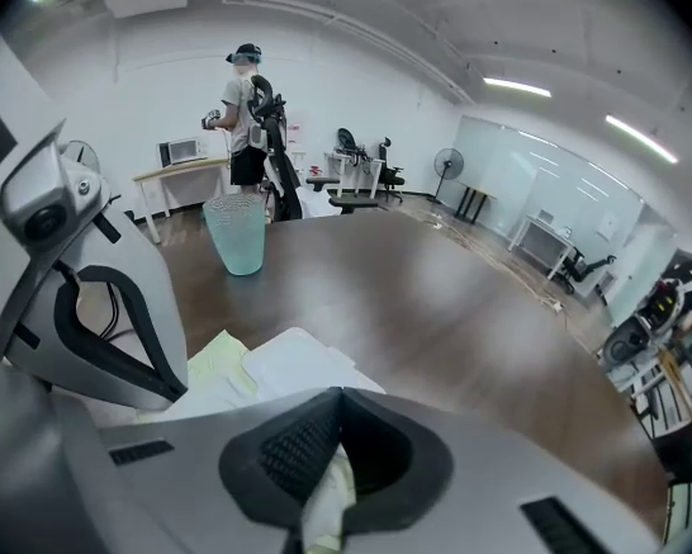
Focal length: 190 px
How far is the point at <404, 221> beyond the point at <460, 260> as seen from the camera? Reply in plain English.

The gap is 140 mm.

depth from camera for the point at <506, 207>
Reply in plain English.

The point at <506, 207> sits about 3318 mm away.

From this vantage point, how far off is the point at <335, 192>? Reply in plain English.

I'd say 3453 mm.

Tell me whether the point at <193, 340> is closer to the camera than the point at <442, 162>. (Y/N)

Y.

Distance, the point at <460, 260> to the point at <193, 340>? Reply in plain English.

It comes to 501 mm.

